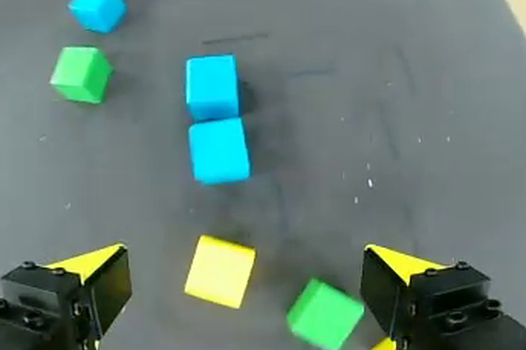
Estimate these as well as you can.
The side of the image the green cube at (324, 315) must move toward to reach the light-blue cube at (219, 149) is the left.
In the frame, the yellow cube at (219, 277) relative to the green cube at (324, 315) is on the left.
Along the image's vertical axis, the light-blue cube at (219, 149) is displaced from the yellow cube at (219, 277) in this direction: up.
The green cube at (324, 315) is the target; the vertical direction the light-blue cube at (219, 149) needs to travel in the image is down.
